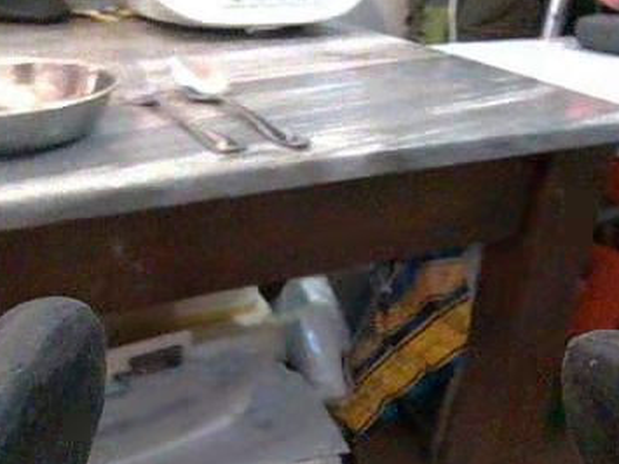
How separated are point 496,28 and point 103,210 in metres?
0.747

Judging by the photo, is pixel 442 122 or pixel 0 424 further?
pixel 442 122

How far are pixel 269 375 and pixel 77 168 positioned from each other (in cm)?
62.3

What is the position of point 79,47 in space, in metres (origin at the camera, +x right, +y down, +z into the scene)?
(-0.239, -0.190, 0.749)

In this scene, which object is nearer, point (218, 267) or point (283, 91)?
point (218, 267)

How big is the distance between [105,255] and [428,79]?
36.0 centimetres

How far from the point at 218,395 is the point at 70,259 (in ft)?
1.854

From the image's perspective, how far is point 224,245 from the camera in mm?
446

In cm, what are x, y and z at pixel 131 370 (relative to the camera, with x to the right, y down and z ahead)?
(-24.5, 19.0, 95.4)

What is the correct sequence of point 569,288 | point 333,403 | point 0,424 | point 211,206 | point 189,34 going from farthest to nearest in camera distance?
point 333,403, point 189,34, point 569,288, point 211,206, point 0,424

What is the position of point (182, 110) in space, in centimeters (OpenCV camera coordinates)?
(-9.4, -8.8, 52.9)

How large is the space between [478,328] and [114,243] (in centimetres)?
37.8

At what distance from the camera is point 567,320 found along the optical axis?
0.637m

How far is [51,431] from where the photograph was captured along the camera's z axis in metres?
0.077

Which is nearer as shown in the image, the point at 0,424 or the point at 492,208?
the point at 0,424

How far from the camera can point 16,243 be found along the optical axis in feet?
1.263

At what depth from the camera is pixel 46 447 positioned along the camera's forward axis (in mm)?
76

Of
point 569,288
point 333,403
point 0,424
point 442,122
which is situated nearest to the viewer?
point 0,424

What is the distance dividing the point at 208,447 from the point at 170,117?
0.500m

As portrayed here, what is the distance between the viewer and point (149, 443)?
848 mm

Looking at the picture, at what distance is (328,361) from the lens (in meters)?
1.035

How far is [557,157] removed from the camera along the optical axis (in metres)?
0.528

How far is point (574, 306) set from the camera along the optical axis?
0.633 metres
